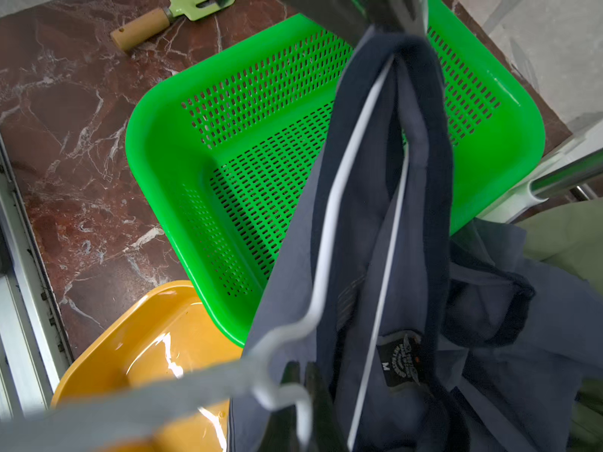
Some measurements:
camera to the spot at x=294, y=170 distance pls
=> Approximately 33.2 cm.
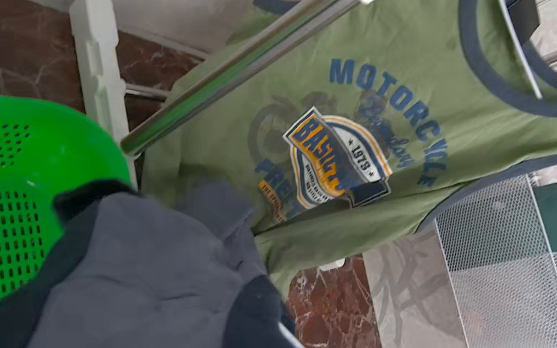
camera to the spot at x=547, y=210 distance pls
=> Approximately 58.0 cm.
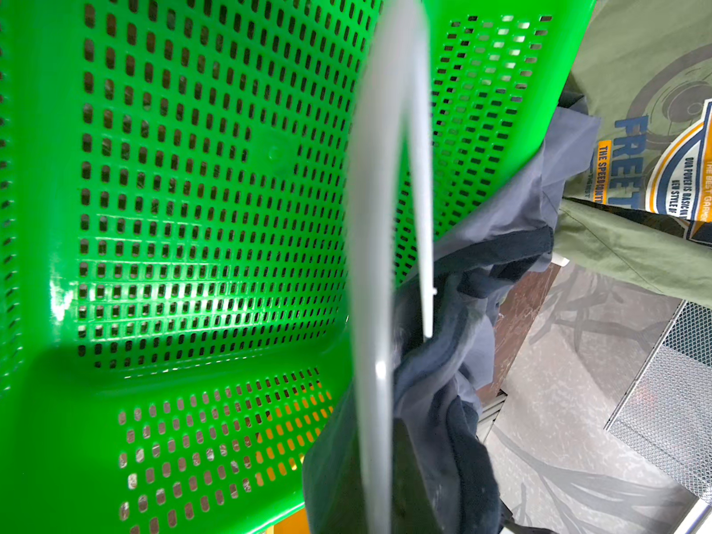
camera to the spot at x=285, y=305 distance pls
=> Approximately 24.2 cm.
